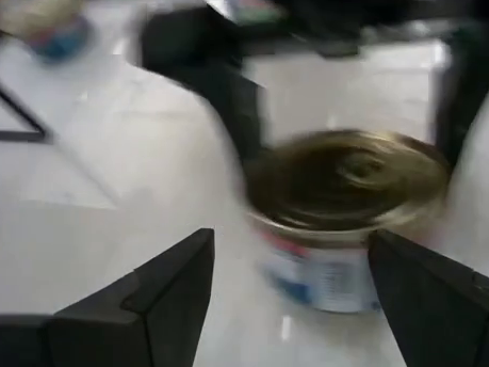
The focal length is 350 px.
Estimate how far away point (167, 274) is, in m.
0.072
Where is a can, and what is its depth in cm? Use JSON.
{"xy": [344, 184], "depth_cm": 14.6}
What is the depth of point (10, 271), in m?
0.233
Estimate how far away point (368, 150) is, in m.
0.154
